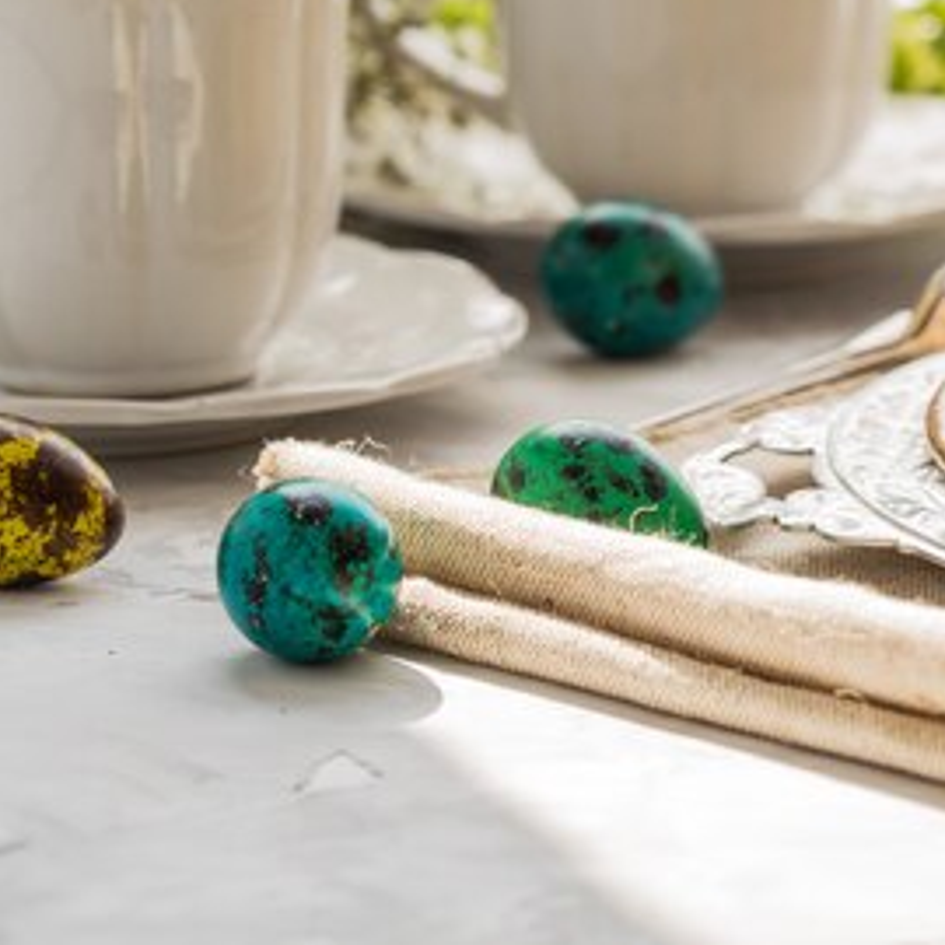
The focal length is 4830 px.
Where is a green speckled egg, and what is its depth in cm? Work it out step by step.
Pixel: (600, 481)
Endpoints: (509, 453), (701, 512)
Span in the image = sqrt((701 - 509)^2 + (512 - 453)^2) = 201 px
True span ≈ 3.3 cm
Depth = focal length * true span / span in the image = 4830 * 3.3 / 201 = 79.3 cm
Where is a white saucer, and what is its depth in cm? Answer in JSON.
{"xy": [838, 211], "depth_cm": 101.0}
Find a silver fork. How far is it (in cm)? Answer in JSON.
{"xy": [936, 313], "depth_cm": 89.8}
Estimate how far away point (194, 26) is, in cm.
84.7
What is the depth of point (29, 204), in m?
0.85
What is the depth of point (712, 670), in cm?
72.9
